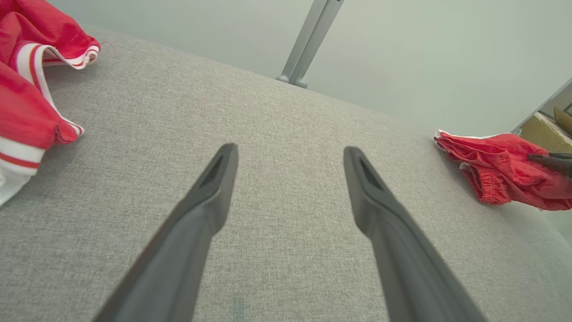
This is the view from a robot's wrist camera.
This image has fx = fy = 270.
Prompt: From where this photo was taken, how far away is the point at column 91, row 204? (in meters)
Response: 0.160 meters

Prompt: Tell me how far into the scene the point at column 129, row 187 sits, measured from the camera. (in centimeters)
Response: 17.8 centimeters

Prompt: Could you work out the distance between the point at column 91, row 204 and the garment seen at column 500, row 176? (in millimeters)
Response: 465 millimeters

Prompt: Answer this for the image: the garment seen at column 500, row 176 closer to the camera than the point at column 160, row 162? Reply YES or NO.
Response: NO

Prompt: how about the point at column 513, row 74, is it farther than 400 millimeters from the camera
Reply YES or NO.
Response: YES

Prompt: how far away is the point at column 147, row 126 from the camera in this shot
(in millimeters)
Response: 217 millimeters

